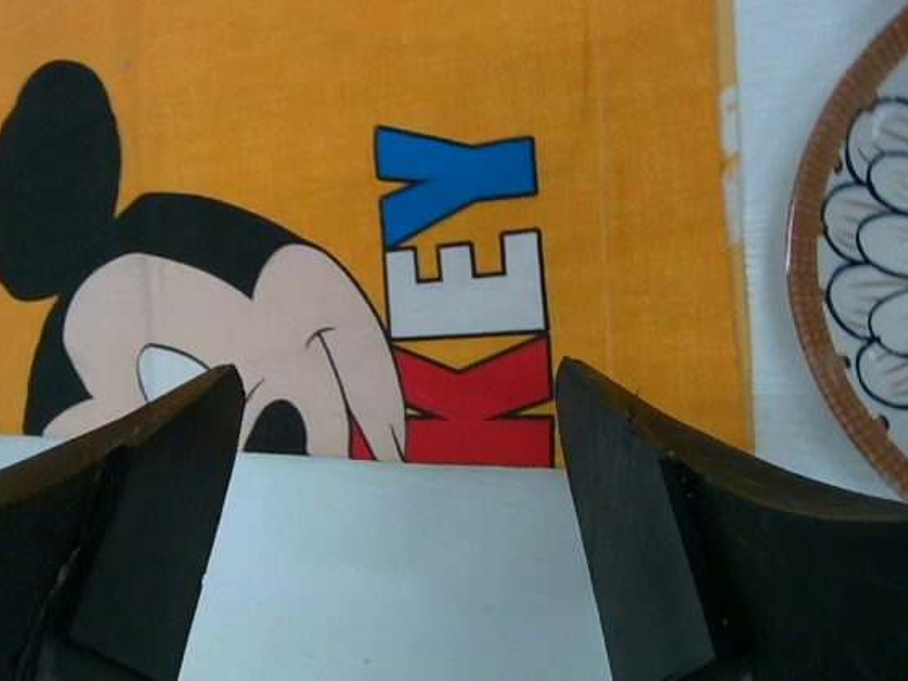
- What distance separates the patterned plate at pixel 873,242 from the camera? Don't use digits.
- twenty centimetres
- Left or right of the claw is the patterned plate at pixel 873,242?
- right
